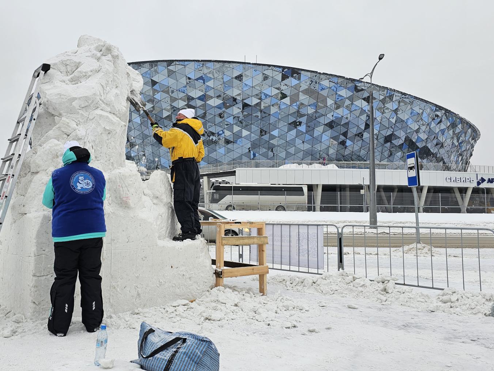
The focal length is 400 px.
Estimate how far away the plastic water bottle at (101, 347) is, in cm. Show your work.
Endpoints: (104, 324), (98, 366)
Real span ≈ 35.2 cm
Span in pixels = √((104 − 98)² + (366 − 324)²) = 42 px
Distance from the camera = focal length × real span / span in pixels = 400 × 35.2 / 42 = 335.2 cm
